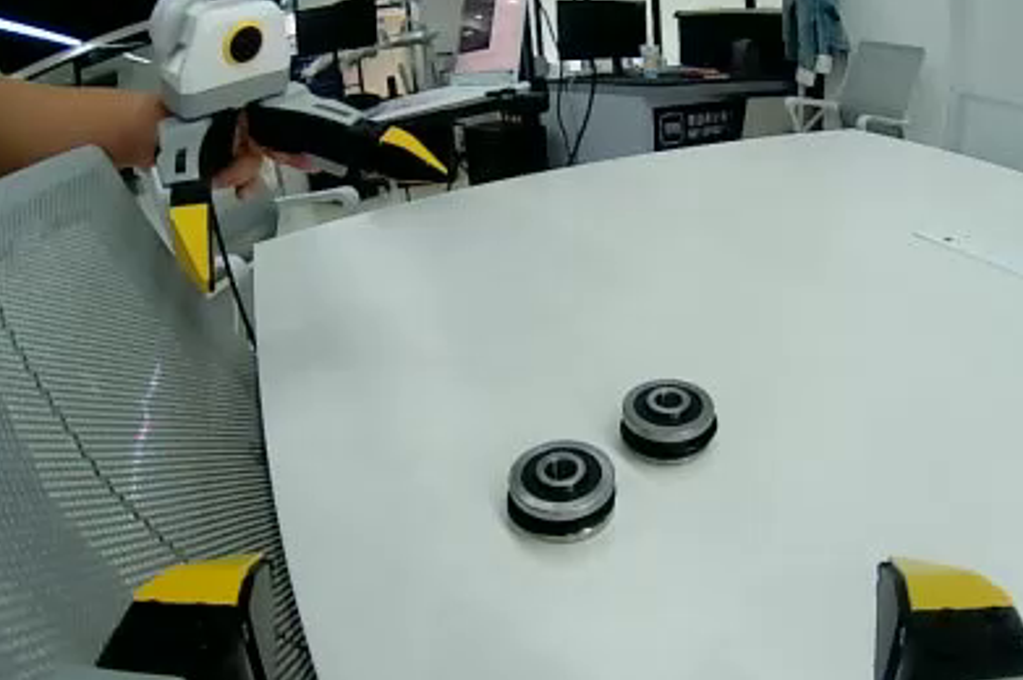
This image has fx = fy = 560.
The small round metal wheel at (563,490) measures 4.0 centimeters across.
